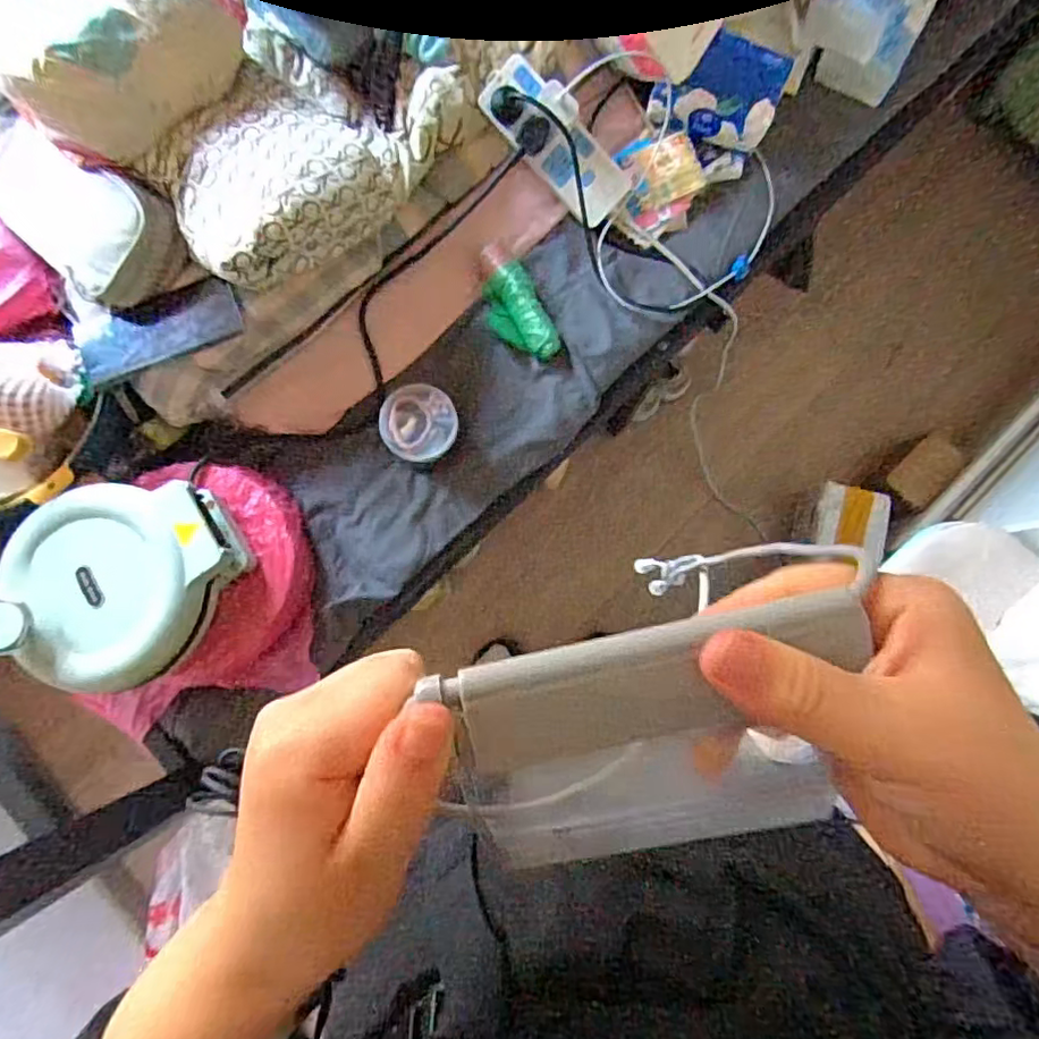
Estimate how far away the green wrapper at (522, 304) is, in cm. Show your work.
Opposite edges: (487, 247), (546, 363)
Physical size: about 14.9 cm
Apparent size = sqrt((546 - 487)^2 + (363 - 247)^2) = 130 px
Focal length: about 660 px
Distance from the camera = focal length * physical size / apparent size = 660 * 14.9 / 130 = 75.6 cm
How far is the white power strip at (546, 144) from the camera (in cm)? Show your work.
Opposite edges: (497, 70), (617, 207)
Physical size: about 20.6 cm
Apparent size = sqrt((617 - 497)^2 + (207 - 70)^2) = 182 px
Distance from the camera = focal length * physical size / apparent size = 660 * 20.6 / 182 = 74.7 cm
